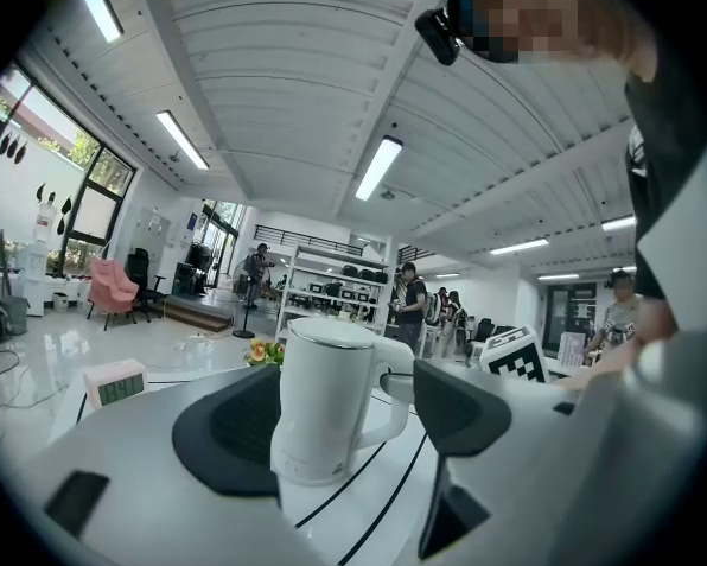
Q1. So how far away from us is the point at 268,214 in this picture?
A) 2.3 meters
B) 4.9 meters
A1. B) 4.9 meters

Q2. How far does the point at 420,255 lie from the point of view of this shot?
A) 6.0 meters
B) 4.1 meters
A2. A) 6.0 meters

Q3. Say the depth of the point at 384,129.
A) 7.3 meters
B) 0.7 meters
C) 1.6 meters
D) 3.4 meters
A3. C) 1.6 meters

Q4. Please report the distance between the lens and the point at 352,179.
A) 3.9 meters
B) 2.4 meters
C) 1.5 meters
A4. B) 2.4 meters

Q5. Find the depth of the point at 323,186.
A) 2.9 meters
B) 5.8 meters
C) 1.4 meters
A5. A) 2.9 meters

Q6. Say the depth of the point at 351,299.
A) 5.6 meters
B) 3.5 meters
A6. B) 3.5 meters

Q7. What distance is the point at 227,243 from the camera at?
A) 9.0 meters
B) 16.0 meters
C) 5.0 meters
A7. C) 5.0 meters

